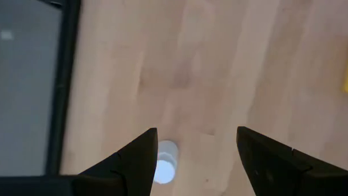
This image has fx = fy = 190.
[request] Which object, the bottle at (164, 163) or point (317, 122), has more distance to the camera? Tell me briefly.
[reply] Probably point (317, 122).
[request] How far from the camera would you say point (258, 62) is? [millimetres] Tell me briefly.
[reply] The camera is 280 millimeters from point (258, 62).
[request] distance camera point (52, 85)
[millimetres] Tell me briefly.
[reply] About 302 millimeters from the camera.
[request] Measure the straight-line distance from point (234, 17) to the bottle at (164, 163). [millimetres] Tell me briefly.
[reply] approx 229 millimeters
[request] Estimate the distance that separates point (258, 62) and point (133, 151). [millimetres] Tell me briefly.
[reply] approx 262 millimeters
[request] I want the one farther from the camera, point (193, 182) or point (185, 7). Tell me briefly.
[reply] Point (193, 182) is farther.
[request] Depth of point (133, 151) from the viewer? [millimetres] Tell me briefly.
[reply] Looks like 75 millimeters.
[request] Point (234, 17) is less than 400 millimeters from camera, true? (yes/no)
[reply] yes
